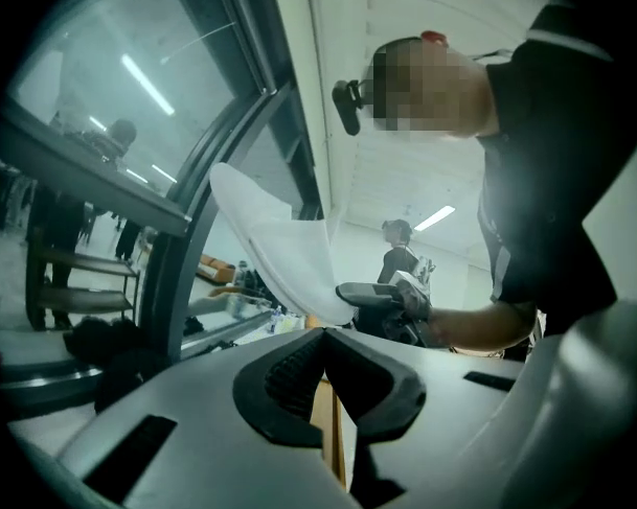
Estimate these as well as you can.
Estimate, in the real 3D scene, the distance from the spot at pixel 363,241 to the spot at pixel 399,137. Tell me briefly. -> approx 2.66 meters
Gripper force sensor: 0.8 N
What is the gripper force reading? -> The gripper force reading is 0.8 N.
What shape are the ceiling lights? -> Long, thin bars
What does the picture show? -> It shows a wide-angle gripper view of a white slipper being held up beside dark-framed glass, with a person leaning in from the right.
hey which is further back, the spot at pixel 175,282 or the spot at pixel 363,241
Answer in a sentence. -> The spot at pixel 363,241 sits farther back.
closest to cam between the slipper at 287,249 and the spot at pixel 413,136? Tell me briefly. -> The slipper at 287,249, it seems.
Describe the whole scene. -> A person in dark clothing, with a blurred face and a device strapped to the head, leans over in a bright indoor room. A white slipper is held up by a dark gripper near a dark-framed window or glass panel, and another person stands in the background. Dark gripper jaws and a pale surface fill the bottom of the view.
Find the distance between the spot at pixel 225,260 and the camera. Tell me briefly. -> 3.92 meters.
